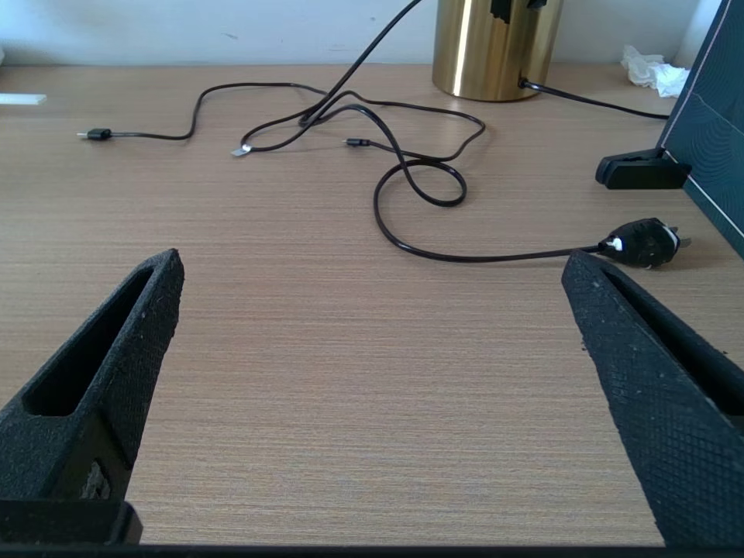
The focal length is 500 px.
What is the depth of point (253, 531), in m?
0.203
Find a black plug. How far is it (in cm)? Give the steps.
Location: (644, 242)
Endpoints: (644, 218), (644, 266)
Span in pixels = 266 − 218 = 48 px
True span ≈ 3.1 cm
Distance = focal length × true span / span in pixels = 500 × 3.1 / 48 = 32.3 cm
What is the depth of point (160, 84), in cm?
56.2
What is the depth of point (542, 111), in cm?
48.6
